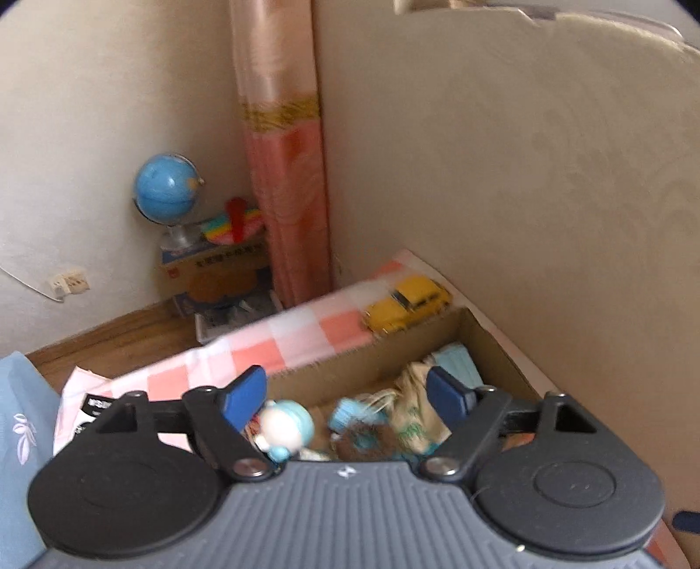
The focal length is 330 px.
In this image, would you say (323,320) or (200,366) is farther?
(323,320)

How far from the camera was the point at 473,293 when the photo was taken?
407 millimetres

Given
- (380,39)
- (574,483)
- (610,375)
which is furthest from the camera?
(380,39)

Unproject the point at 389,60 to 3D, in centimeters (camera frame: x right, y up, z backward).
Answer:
(6.2, 34.0, -38.1)

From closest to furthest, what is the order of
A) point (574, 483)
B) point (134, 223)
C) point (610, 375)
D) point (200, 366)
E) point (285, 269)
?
point (574, 483) < point (610, 375) < point (200, 366) < point (285, 269) < point (134, 223)

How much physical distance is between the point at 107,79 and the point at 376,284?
0.994 metres

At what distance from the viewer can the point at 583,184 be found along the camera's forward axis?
8.44 inches

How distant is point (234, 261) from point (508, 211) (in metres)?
0.790

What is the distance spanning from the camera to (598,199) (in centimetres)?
20.6

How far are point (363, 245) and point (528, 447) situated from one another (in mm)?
637

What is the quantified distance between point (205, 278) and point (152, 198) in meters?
0.289

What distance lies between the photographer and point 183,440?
10.56 inches

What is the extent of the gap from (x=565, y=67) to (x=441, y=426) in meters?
0.312

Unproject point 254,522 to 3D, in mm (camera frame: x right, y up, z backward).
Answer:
(-16, -39, -44)

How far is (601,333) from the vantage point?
9.37 inches

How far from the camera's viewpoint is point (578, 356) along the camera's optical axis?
0.269 meters

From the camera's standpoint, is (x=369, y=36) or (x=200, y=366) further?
(x=369, y=36)

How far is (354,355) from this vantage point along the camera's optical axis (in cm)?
27.9

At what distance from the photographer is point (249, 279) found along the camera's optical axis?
0.983m

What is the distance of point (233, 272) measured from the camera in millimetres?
940

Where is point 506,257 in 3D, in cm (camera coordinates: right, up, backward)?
(18.0, 4.2, -33.5)

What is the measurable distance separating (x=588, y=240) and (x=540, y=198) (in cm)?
6.4

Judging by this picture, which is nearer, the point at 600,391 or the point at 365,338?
the point at 600,391
